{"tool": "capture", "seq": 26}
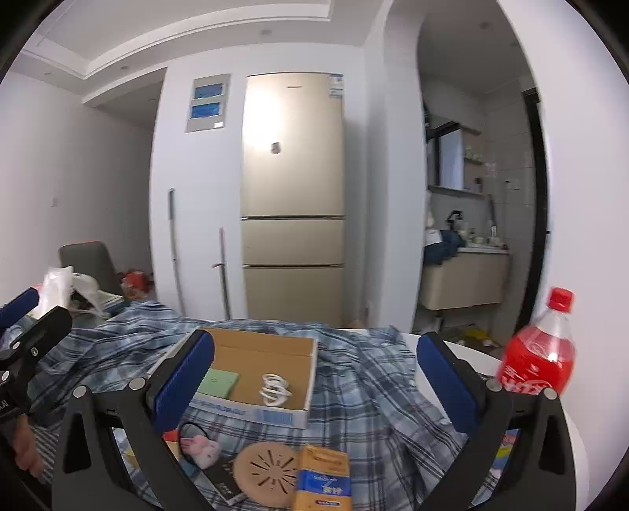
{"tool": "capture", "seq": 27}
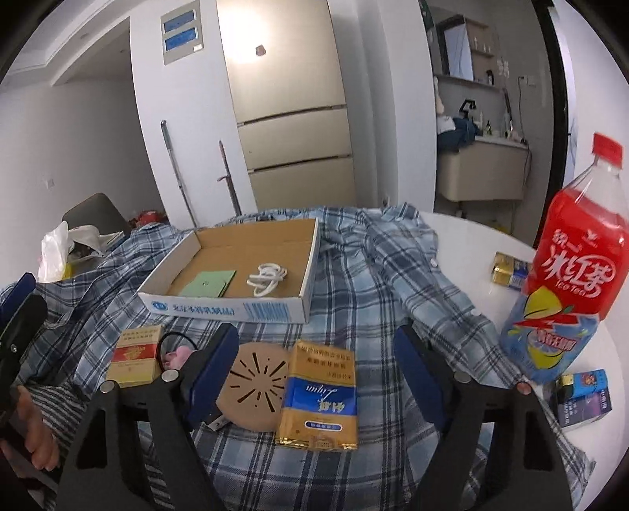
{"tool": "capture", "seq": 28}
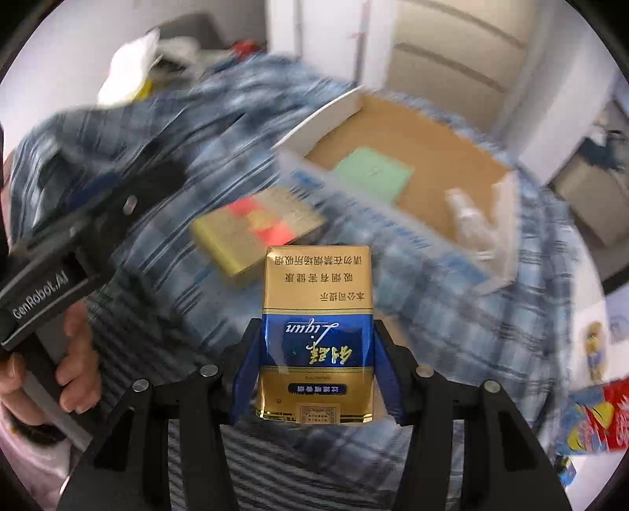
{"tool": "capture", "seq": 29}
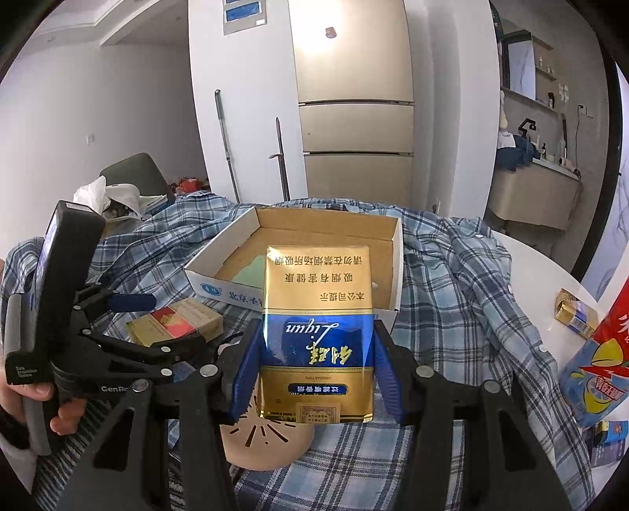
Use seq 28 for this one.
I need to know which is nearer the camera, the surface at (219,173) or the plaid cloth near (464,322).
the plaid cloth near (464,322)

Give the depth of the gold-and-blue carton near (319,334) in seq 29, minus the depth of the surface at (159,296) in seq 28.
-2.9 inches

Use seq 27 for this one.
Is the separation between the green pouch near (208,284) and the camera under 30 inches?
yes

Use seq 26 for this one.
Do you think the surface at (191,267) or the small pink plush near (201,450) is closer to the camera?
the small pink plush near (201,450)

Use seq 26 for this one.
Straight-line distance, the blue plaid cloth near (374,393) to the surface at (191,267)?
69.8 inches

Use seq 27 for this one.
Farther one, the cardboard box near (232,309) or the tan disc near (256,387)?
the cardboard box

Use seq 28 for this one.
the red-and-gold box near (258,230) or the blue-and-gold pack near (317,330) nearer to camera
the blue-and-gold pack

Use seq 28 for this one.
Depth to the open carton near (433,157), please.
10.4 inches

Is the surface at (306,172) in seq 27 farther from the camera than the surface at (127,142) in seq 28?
yes

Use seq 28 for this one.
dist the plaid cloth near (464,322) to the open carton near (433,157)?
8.2 inches

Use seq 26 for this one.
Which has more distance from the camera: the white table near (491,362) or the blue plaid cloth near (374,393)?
the white table

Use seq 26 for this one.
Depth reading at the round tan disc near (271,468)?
6.8 inches

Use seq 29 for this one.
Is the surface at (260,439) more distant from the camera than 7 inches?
no

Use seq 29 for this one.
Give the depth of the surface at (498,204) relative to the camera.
43.1 inches

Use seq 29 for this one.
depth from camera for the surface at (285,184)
54.4 inches

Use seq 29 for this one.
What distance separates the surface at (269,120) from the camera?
56.5 inches

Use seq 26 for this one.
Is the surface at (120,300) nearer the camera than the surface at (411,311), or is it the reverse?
the surface at (120,300)

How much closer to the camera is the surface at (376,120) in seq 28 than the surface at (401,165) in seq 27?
35.0 inches

